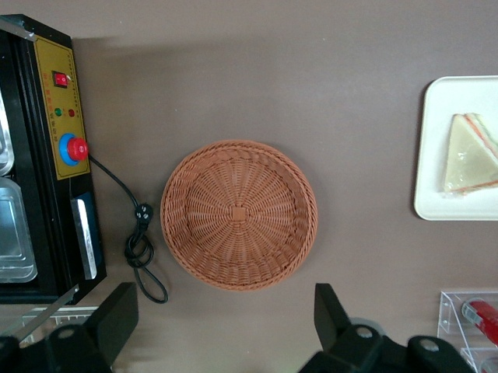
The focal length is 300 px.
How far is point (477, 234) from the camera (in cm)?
59.2
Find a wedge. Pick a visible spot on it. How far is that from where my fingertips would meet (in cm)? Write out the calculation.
Where the fingertips would meet: at (228, 287), depth ≈ 16.3 cm
Wedge: at (471, 155), depth ≈ 55.8 cm
Forward = object depth - fingertip depth = 55.8 - 16.3 = 39.5 cm
Right of the fingertips ≈ 42.2 cm
Down from the fingertips ≈ -11.9 cm
Straight-line distance = √(forward² + right² + down²) = √(39.5² + 42.2² + (-11.9)²) = 59.0 cm
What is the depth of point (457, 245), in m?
0.599
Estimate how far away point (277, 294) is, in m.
0.648
